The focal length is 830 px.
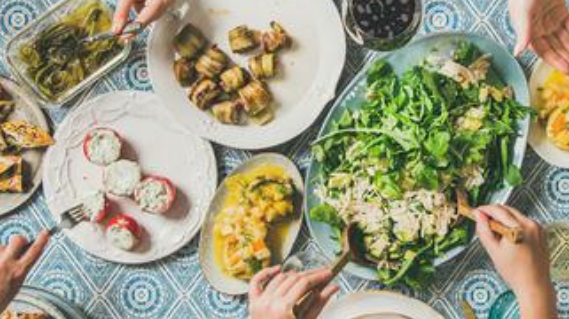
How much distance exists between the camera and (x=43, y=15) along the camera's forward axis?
233cm

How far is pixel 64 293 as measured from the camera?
245 cm

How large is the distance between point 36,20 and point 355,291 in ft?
3.82

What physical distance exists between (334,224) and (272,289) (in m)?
0.25

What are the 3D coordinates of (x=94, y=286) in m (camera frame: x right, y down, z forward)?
(-0.55, 0.36, 2.44)

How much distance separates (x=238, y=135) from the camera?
2.32m

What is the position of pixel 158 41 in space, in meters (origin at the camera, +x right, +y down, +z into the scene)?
(-0.35, -0.33, 2.31)

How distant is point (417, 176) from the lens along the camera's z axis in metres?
2.17

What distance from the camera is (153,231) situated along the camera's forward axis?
238cm

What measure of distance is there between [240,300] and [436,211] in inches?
24.4

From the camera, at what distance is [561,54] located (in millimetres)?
2121

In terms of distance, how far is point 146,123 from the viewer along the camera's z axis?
238cm

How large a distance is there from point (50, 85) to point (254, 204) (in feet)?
2.17

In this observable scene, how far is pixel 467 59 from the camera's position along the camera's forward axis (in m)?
2.22

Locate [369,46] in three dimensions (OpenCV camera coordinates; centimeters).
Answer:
(23, -31, 226)

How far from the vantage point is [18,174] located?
2.37 metres

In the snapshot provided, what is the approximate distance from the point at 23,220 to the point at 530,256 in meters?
1.42

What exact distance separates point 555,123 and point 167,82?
1.06 metres
